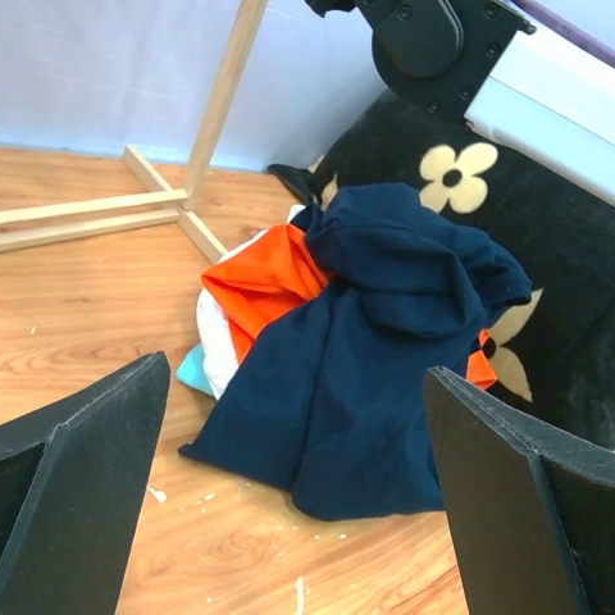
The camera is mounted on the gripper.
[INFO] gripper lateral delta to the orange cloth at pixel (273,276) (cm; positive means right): -2.4
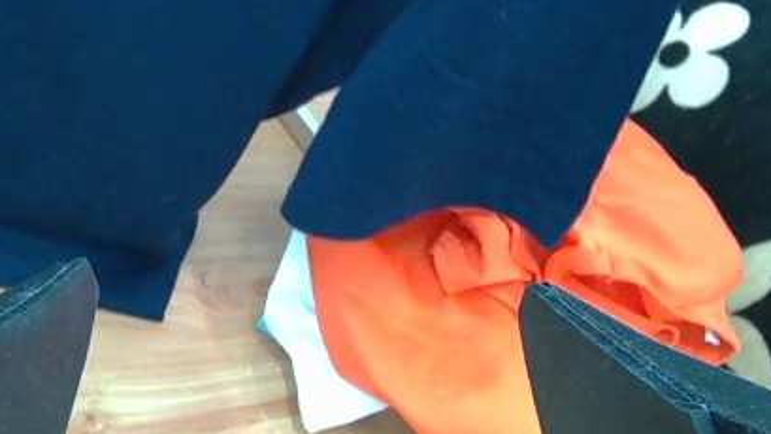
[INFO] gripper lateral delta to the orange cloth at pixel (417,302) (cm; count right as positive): 6.1
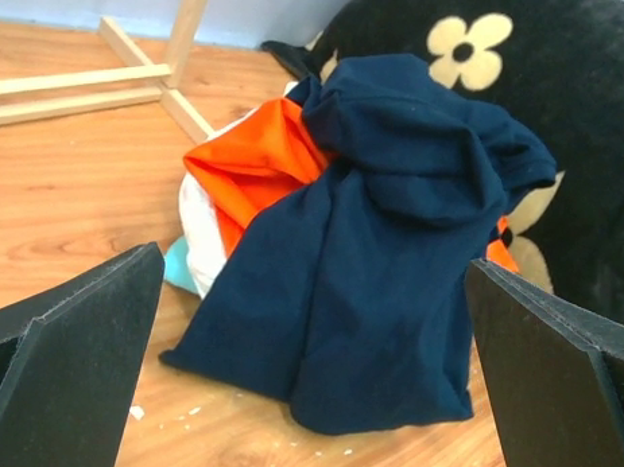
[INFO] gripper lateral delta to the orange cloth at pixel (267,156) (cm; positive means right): -3.9
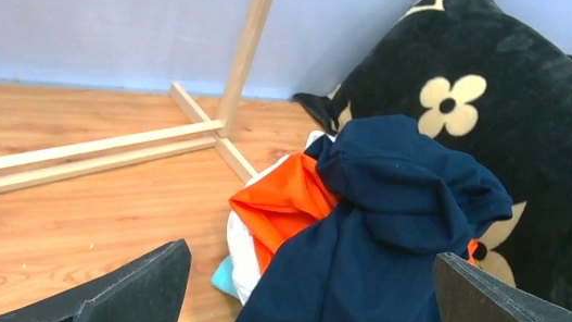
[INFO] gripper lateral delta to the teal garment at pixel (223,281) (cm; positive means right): -10.1
